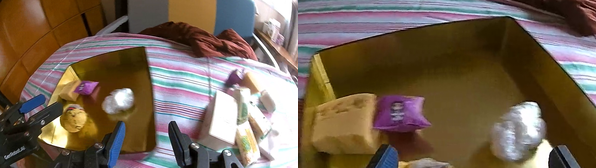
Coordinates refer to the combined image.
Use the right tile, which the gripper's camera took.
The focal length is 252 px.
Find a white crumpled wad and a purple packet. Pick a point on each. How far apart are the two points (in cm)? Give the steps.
White crumpled wad: pixel (519, 129), depth ≈ 23.7 cm
Purple packet: pixel (400, 113), depth ≈ 23.6 cm
Gap in the image plane ≈ 11.6 cm
Depth gap = 23.7 - 23.6 = 0.1 cm
Straight-line distance = sqrt(gap in the image plane^2 + depth gap^2) = sqrt(11.6^2 + 0.1^2) = 11.6 cm
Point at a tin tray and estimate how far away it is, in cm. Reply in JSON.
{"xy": [441, 48], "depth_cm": 34.1}
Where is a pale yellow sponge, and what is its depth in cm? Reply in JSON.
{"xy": [345, 128], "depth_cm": 21.1}
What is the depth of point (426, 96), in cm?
29.6
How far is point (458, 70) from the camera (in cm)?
33.3
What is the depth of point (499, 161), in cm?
24.2
